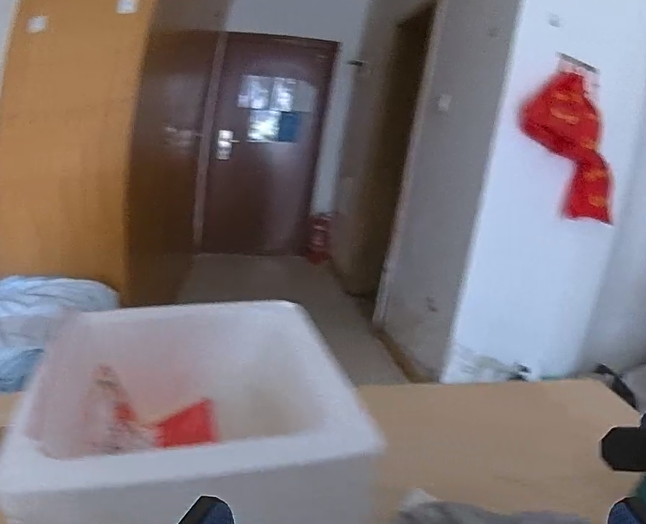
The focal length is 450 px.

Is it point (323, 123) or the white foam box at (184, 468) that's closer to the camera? The white foam box at (184, 468).
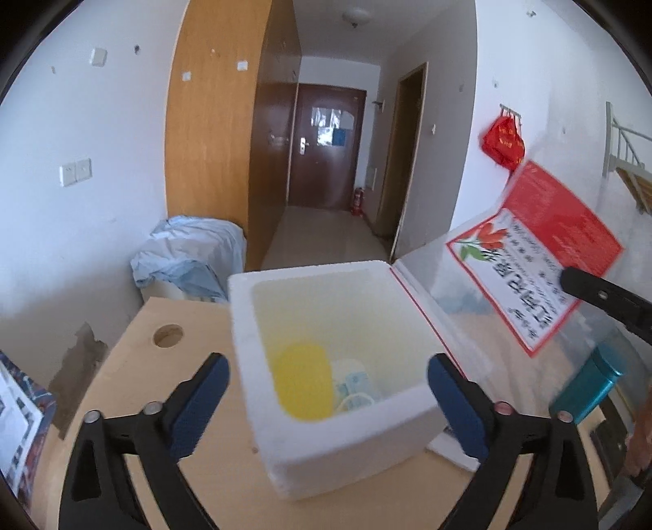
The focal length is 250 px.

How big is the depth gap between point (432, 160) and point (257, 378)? 145 centimetres.
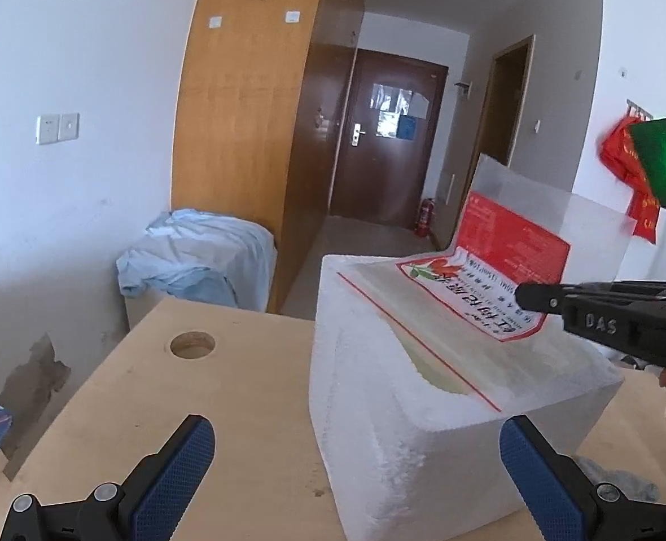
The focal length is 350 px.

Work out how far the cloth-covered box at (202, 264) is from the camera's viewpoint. 115 centimetres.
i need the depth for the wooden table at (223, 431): 28 centimetres.
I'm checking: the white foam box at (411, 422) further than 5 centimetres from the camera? Yep.
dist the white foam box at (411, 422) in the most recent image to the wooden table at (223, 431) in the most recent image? 22 centimetres.
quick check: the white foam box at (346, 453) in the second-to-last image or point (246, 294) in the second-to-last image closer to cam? The white foam box at (346, 453) in the second-to-last image.
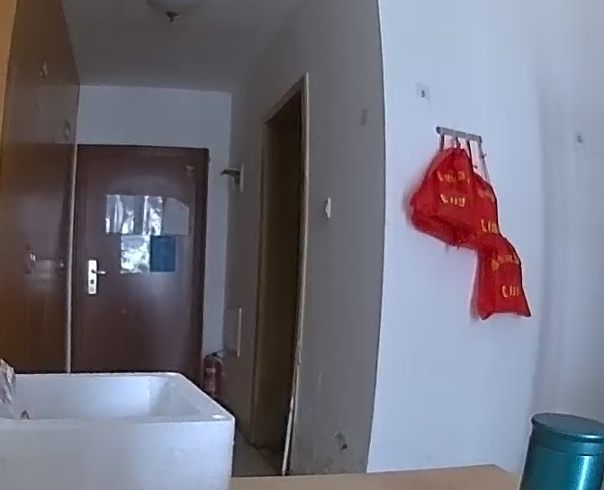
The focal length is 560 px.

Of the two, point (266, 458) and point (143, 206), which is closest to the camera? Point (266, 458).
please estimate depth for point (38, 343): 241 centimetres.
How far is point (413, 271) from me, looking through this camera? 185 centimetres.
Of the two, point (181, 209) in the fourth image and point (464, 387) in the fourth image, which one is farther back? Point (181, 209) in the fourth image.
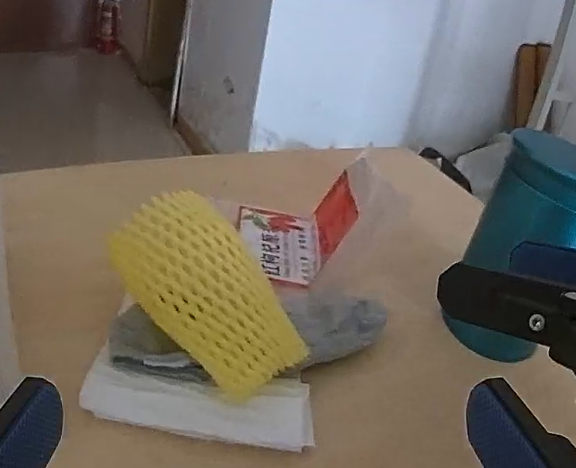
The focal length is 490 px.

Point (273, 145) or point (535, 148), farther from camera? Point (273, 145).
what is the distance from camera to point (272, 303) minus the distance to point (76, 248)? -9 centimetres.
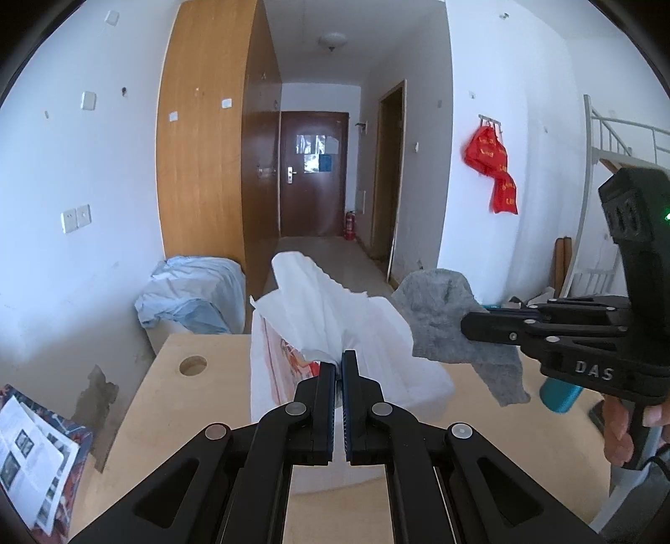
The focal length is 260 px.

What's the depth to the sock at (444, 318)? 17 centimetres.
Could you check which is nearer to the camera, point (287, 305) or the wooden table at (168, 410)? Point (287, 305).
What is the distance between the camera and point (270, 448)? 6 centimetres.
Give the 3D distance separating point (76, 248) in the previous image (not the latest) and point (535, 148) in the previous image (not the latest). 32 centimetres.
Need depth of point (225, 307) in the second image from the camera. 42 centimetres.
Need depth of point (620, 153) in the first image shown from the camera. 156 centimetres.
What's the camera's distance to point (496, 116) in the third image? 238 centimetres.
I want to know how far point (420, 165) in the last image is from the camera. 171 centimetres.
